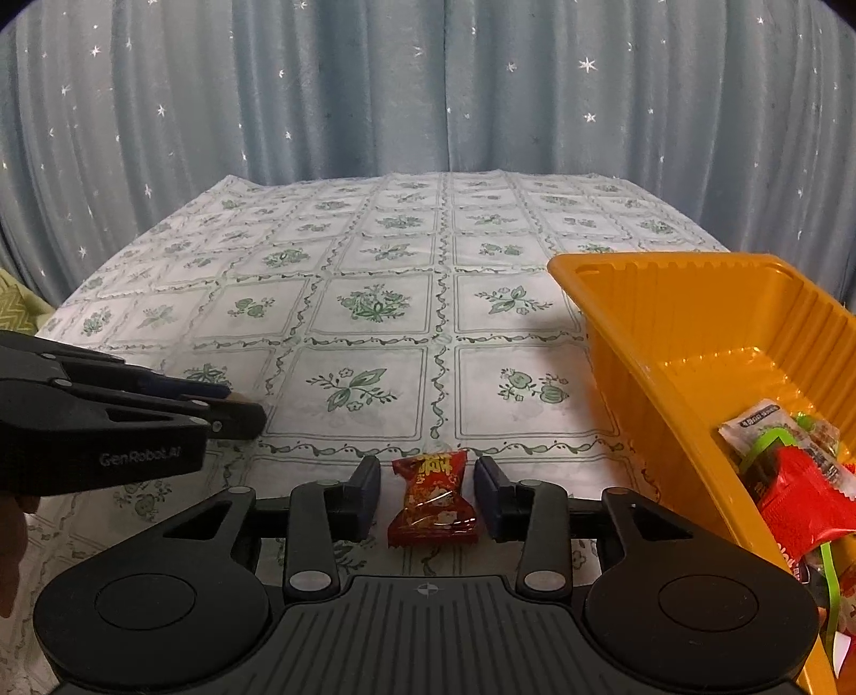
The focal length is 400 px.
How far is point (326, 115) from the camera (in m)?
0.639
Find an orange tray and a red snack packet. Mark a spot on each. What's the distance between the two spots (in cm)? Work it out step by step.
Orange tray: pixel (694, 336), depth ≈ 21.6 cm
Red snack packet: pixel (435, 515), depth ≈ 13.2 cm
Difference in the image plane ≈ 18.4 cm
Depth difference = 21.6 − 13.2 = 8.4 cm
Distance = √(difference in the image plane² + depth difference²) = √(18.4² + 8.4²) = 20.2 cm
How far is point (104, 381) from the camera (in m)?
0.146
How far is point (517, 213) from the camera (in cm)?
43.0
